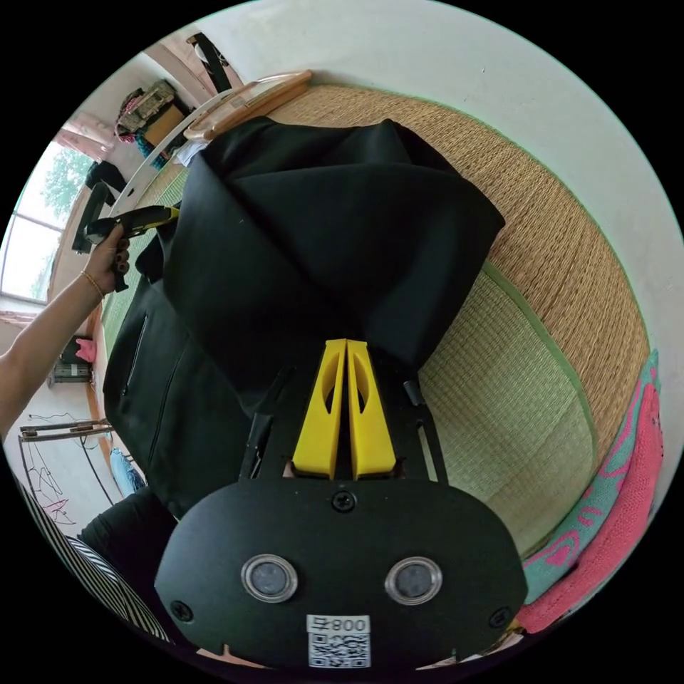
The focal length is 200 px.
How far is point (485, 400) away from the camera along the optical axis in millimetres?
200

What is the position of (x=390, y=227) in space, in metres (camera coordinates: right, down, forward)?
(0.042, -0.115, 0.168)

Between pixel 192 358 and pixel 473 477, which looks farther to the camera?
pixel 192 358

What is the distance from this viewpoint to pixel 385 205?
16.3 centimetres

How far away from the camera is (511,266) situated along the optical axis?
0.630 ft

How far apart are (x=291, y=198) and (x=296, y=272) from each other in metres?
0.086

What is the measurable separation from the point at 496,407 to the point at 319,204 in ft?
0.988

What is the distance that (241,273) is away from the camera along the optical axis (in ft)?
0.638

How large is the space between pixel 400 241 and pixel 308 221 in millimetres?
94

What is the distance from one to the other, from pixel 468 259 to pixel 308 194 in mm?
175

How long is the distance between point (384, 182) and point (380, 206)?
0.089ft

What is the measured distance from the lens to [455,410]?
0.682 feet

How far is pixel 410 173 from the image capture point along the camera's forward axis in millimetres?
147

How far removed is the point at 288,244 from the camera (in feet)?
0.620

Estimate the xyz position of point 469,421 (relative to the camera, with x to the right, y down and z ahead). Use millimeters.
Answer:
(145, 86, 204)

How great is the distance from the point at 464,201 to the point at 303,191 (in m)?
0.167

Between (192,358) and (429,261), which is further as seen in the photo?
(192,358)

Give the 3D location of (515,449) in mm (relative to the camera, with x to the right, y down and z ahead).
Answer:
(213, 127, 180)

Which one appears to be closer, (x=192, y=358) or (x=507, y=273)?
(x=507, y=273)

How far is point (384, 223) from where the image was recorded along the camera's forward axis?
168 mm

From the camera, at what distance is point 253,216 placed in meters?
0.188
